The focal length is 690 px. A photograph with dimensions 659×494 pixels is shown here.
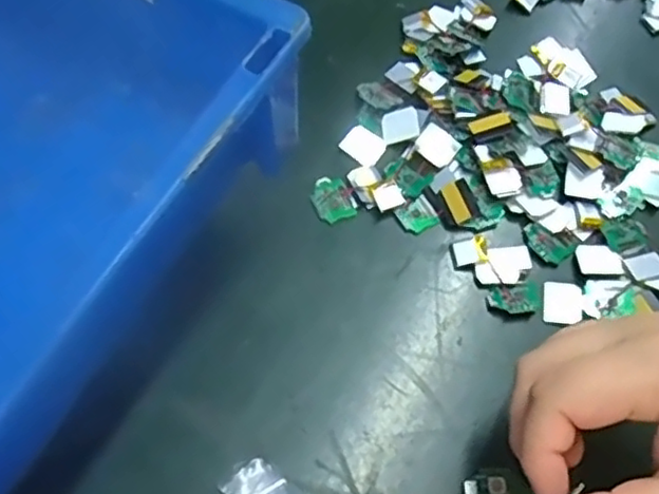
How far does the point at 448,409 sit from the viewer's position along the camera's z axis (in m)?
0.321

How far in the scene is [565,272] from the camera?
0.352 m

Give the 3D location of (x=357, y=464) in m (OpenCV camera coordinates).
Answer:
(0.013, 0.098, 0.309)

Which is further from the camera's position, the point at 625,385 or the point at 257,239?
the point at 257,239

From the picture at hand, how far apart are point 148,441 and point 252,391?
0.167ft

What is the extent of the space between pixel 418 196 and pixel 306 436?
0.137 meters

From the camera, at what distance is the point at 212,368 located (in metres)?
0.325

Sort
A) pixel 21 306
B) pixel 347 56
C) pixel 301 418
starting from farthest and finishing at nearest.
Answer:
1. pixel 347 56
2. pixel 301 418
3. pixel 21 306

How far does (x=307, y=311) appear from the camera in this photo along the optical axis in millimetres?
341

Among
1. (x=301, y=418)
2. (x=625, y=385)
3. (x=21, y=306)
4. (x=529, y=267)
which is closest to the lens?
(x=625, y=385)

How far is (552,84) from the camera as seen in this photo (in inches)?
15.64

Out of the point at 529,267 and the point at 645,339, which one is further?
the point at 529,267

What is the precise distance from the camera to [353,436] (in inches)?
12.42

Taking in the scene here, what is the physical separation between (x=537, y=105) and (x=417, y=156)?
78 millimetres

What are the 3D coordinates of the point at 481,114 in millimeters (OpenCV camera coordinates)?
(83, -72, 377)

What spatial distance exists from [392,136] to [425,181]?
3.3 centimetres

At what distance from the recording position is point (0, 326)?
0.255 m

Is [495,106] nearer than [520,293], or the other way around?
[520,293]

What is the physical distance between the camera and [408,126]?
0.379 m

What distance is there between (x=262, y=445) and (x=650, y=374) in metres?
0.167

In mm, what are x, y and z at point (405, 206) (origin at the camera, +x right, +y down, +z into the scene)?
(40, -21, 363)

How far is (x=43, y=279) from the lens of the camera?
0.266 metres

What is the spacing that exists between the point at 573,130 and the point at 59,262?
0.272m
